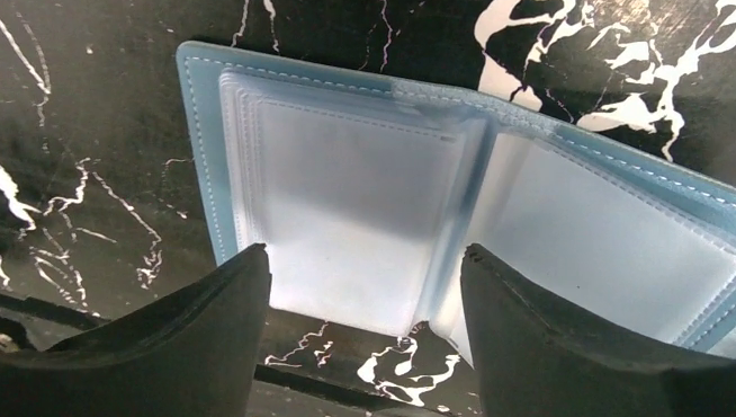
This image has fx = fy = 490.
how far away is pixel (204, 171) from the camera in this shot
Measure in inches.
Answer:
6.3in or so.
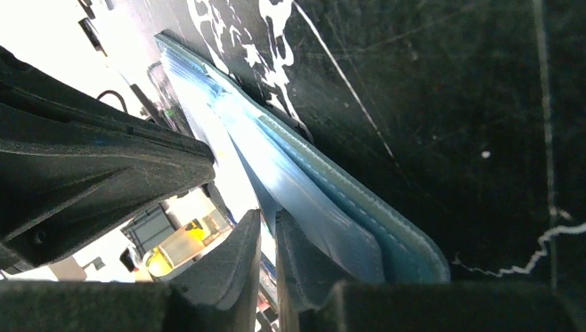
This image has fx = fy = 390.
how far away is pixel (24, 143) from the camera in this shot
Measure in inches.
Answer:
4.3in or so.
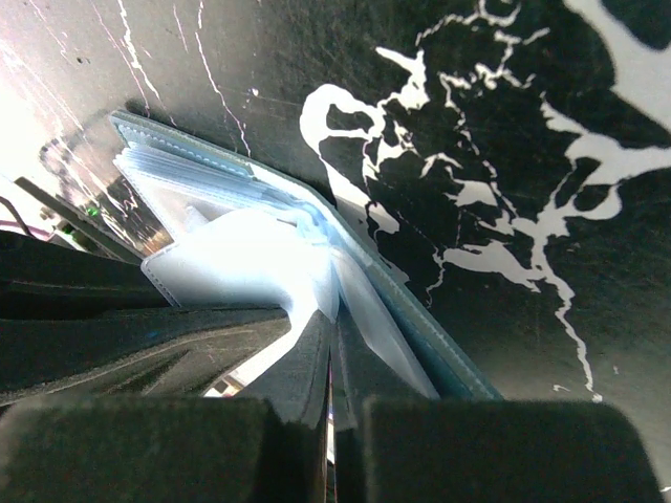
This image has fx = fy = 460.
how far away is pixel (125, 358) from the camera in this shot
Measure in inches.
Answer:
3.9in or so.
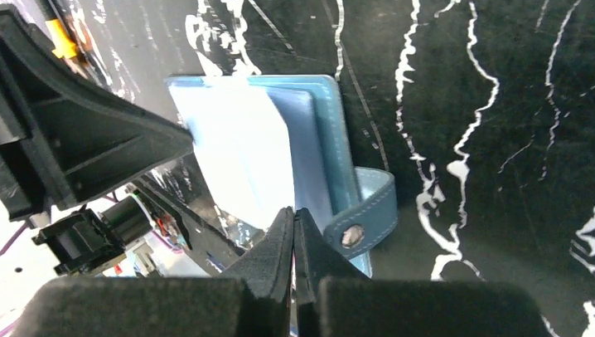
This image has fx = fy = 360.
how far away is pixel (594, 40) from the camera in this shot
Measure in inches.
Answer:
3.0in or so.
